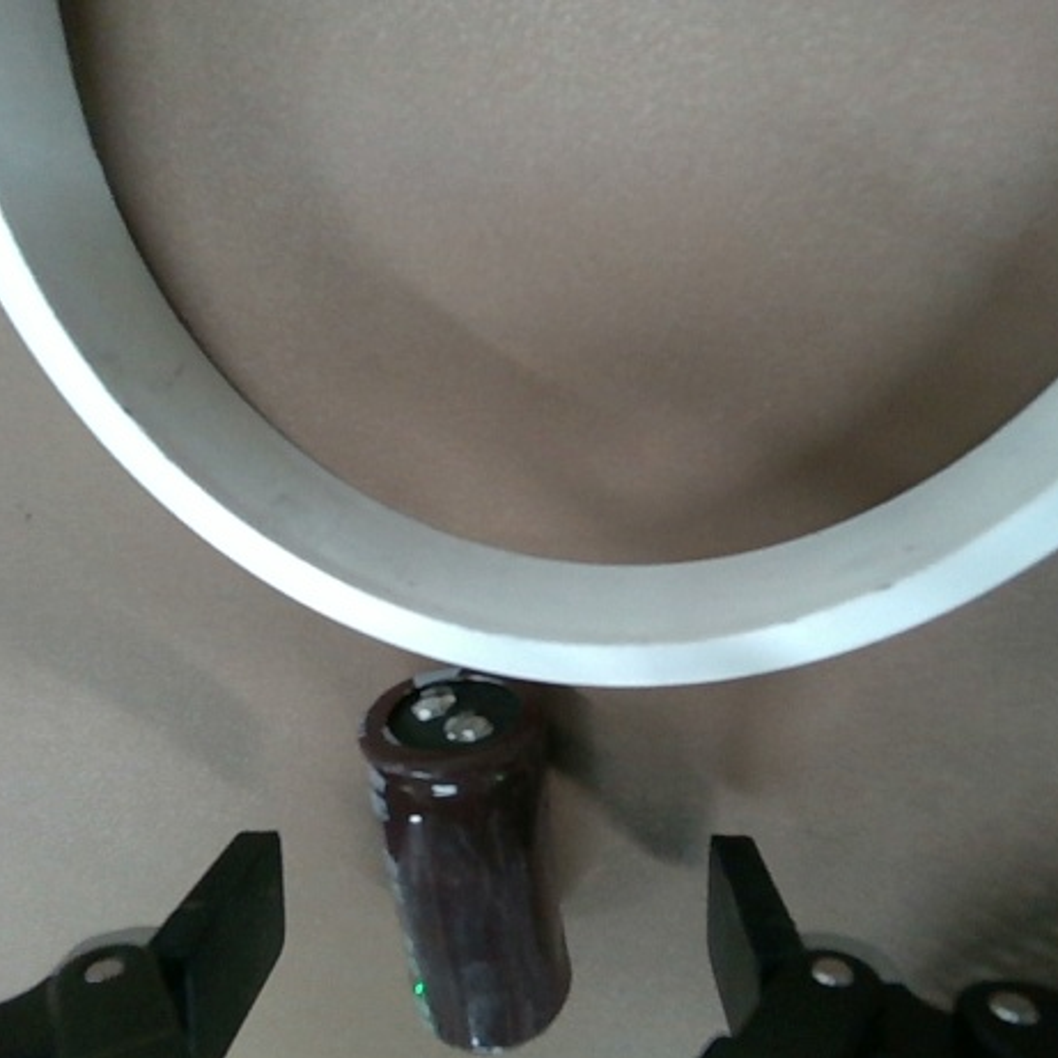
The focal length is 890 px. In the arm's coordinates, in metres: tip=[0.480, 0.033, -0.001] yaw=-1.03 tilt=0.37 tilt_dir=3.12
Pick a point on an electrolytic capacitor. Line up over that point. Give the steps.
Electrolytic capacitor: pixel (467, 854)
Where the gripper would land: (493, 897)
Offset right in the image ≈ 0.001 m
Offset up in the image ≈ 0.023 m
Image right, in the arm's axes = (cos(yaw), sin(yaw)) = (cos(-1.03), sin(-1.03)) = (0.515, -0.857)
Image up, in the arm's axes = (-sin(yaw), cos(yaw)) = (0.857, 0.515)
Move = offset right · image right + offset up · image up = 0.001 · (0.515, -0.857) + 0.023 · (0.857, 0.515) = (0.020, 0.011) m
Target = tip + move = (0.480, 0.033) + (0.020, 0.011) = (0.500, 0.044) m
Length of the move = √(0.020² + 0.011²) = 0.023 m
Lined up already (within 0.02 m)? 0.023 ≥ 0.02, so no
